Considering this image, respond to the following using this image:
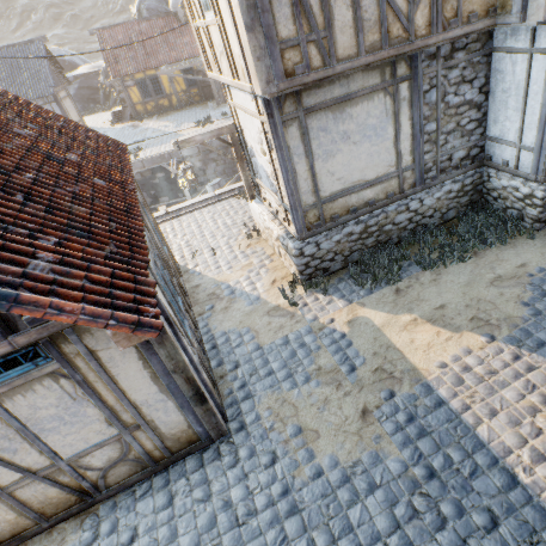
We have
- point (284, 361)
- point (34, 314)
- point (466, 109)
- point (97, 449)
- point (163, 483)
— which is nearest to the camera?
point (34, 314)

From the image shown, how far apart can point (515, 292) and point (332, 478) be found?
4694 mm

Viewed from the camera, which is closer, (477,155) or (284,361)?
(284,361)

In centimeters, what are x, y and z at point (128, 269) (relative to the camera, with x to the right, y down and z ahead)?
(-151, -4, 426)

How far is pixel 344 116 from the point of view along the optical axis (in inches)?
279

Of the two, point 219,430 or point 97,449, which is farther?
point 219,430

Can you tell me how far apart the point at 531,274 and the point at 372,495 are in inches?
203

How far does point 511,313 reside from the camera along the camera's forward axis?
629 cm

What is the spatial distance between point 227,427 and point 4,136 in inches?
215

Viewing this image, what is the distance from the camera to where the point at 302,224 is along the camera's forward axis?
786cm

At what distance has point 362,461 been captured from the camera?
5.05m

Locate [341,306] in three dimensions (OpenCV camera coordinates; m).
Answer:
(1.40, 0.68, 7.61)

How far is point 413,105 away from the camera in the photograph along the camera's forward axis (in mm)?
7399

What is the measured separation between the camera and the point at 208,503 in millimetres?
5227

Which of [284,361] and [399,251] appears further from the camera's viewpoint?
[399,251]

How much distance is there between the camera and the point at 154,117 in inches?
1133

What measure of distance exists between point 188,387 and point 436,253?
5.89m

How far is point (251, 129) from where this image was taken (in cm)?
821

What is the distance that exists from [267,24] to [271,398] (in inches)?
221

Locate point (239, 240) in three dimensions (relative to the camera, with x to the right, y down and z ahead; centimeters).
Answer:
(-88, -90, 1086)

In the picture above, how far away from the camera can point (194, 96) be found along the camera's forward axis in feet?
96.6

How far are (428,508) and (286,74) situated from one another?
624 centimetres

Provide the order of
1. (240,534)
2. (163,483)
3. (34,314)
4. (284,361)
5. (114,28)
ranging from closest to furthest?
(34,314)
(240,534)
(163,483)
(284,361)
(114,28)
